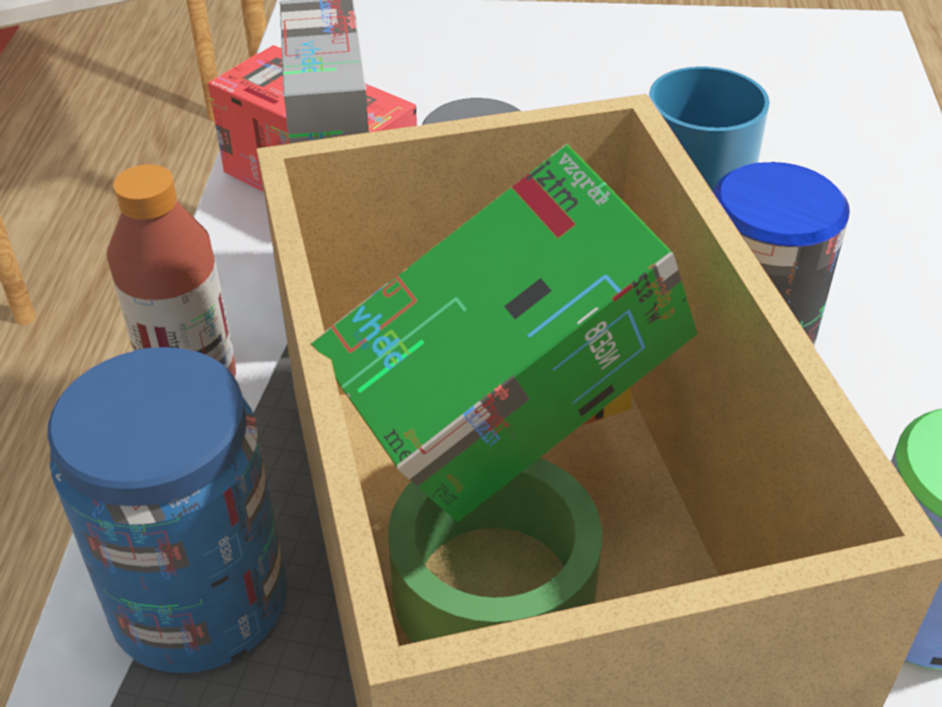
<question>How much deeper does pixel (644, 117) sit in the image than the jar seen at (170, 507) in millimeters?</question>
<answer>115</answer>
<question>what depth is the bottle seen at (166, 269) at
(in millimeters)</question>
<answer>623</answer>
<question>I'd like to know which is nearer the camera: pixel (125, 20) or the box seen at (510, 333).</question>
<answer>box seen at (510, 333)</answer>
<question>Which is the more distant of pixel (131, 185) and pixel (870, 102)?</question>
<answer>pixel (870, 102)</answer>
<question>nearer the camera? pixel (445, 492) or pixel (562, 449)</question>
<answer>pixel (445, 492)</answer>
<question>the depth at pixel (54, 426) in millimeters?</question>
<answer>491</answer>
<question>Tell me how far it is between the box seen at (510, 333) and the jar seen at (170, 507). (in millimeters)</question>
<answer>156</answer>
